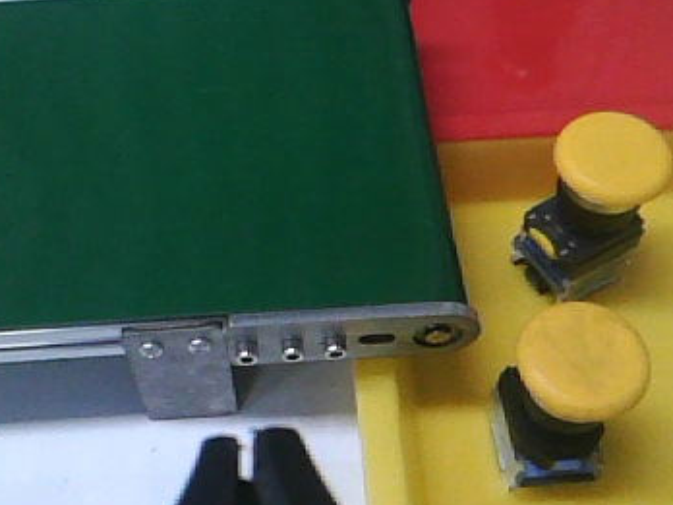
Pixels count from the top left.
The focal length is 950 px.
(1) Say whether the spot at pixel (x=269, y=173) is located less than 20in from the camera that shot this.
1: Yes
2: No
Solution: 1
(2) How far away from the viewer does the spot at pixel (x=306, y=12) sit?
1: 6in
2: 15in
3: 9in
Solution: 2
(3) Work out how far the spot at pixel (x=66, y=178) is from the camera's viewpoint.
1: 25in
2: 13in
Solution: 2
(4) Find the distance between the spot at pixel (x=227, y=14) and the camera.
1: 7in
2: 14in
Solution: 2
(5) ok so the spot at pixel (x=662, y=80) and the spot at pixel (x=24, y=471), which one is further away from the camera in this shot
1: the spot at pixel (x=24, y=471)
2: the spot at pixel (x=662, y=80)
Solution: 2
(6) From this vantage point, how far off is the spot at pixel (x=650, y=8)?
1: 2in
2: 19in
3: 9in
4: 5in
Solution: 2
